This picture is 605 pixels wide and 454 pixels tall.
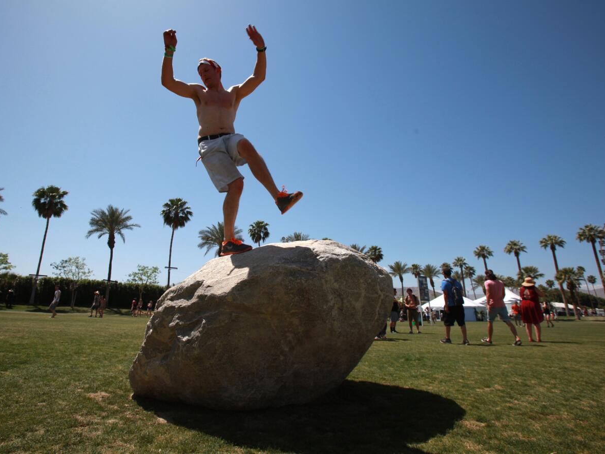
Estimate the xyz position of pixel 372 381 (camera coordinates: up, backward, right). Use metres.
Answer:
(-2.01, -4.45, 0.89)

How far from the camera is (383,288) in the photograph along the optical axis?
142 inches

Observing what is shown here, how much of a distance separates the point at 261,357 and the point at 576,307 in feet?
191

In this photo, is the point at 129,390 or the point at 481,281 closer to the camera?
the point at 129,390

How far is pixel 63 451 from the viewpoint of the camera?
2.05 metres

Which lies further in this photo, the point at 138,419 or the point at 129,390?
the point at 129,390

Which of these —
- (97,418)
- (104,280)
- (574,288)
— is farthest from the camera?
(574,288)

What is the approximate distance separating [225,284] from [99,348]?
171 inches

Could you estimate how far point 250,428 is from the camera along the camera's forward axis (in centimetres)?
271

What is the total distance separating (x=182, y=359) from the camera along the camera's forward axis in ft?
9.79

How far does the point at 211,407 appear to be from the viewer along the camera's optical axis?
3.08 metres

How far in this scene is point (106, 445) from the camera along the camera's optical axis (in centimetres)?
220

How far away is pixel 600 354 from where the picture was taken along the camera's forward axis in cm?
660

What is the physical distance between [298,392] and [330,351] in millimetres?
544

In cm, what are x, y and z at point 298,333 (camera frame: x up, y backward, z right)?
(-97, -307, -5)

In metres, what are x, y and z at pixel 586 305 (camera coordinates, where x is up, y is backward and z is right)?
(-18.54, -85.31, 66.73)

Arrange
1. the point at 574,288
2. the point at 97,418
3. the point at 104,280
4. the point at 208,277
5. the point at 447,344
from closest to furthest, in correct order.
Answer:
the point at 97,418
the point at 208,277
the point at 447,344
the point at 104,280
the point at 574,288

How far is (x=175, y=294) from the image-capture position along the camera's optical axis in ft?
11.2

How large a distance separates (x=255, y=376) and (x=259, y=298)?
0.74 metres

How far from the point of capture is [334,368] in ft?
11.2

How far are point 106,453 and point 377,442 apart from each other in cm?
187

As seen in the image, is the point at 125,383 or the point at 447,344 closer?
the point at 125,383

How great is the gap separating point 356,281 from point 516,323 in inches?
925
